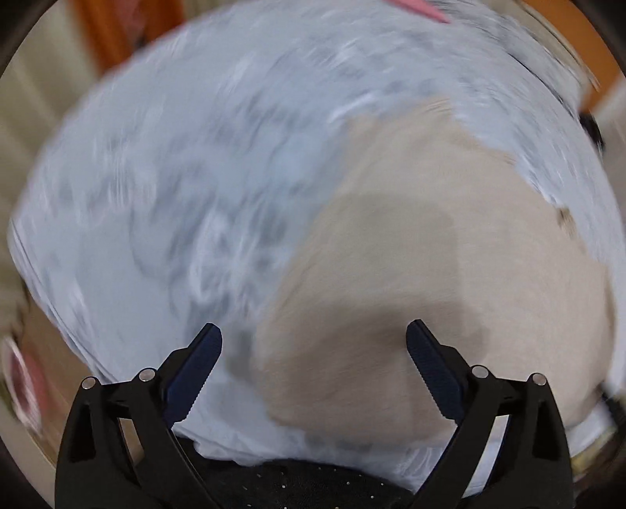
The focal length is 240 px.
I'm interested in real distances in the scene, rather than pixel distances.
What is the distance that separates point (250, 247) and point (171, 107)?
0.617ft

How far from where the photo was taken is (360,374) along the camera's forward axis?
0.13m

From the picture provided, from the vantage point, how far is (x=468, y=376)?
0.218ft

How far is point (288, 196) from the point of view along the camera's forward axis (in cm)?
16.2

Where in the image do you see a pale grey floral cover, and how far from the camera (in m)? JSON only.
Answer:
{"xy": [176, 176], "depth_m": 0.161}

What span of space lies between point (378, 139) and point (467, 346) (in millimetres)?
178

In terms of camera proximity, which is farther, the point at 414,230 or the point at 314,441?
the point at 414,230

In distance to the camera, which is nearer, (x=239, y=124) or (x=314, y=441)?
(x=314, y=441)

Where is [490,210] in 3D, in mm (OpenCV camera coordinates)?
(157, -39, 167)

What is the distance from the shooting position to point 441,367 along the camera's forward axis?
7.9cm

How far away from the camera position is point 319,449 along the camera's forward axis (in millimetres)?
114

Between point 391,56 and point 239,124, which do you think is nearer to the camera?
point 239,124

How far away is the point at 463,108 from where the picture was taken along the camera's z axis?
0.749ft

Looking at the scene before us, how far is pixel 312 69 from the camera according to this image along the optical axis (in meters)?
0.21

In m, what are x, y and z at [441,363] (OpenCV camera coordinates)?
(0.052, 0.044, 0.080)

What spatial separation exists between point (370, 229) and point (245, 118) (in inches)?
5.67

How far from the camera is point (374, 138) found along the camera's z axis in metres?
0.18

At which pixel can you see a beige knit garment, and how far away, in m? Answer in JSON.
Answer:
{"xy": [450, 274], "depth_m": 0.146}

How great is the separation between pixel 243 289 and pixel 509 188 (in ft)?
0.87
